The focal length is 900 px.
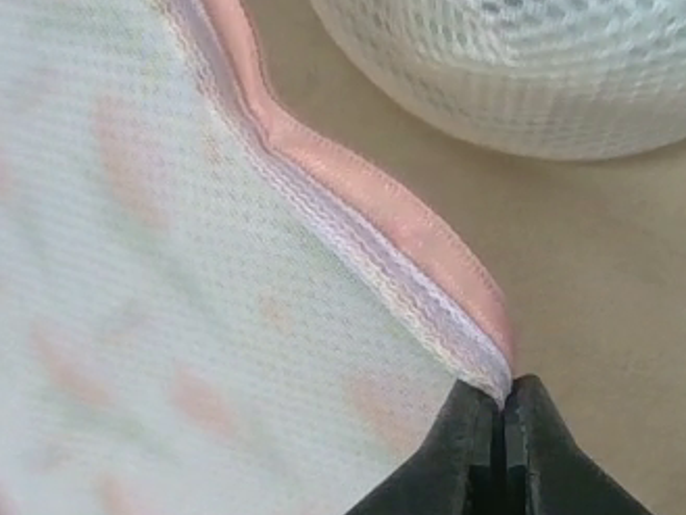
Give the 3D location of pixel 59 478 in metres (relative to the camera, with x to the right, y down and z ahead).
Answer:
(-0.073, 0.058, 0.250)

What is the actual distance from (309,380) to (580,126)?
0.285ft

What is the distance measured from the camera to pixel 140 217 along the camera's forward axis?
8.33 inches

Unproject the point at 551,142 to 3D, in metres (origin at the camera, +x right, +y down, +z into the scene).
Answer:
(0.053, -0.029, 0.224)

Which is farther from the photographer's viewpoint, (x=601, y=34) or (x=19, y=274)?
(x=19, y=274)

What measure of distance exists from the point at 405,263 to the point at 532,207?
11.4 centimetres

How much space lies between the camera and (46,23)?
0.22 meters

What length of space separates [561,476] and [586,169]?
16.0 cm

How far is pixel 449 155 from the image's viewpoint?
24.8 centimetres

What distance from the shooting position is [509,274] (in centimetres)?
24.5

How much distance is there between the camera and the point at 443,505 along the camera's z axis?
8.8 centimetres

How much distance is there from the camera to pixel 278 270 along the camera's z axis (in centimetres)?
18.3

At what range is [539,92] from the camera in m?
0.20

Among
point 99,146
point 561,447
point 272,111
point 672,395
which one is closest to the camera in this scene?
point 561,447

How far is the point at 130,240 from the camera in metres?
0.22

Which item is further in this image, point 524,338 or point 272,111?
point 524,338

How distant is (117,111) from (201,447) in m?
0.08

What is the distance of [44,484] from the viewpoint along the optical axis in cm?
25.3

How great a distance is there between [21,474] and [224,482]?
0.07 metres

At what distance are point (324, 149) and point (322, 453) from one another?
0.246 feet

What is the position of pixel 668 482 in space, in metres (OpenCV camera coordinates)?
(0.090, 0.062, 0.236)

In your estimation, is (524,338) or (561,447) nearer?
(561,447)

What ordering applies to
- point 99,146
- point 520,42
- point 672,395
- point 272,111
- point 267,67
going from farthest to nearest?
point 267,67
point 672,395
point 99,146
point 520,42
point 272,111
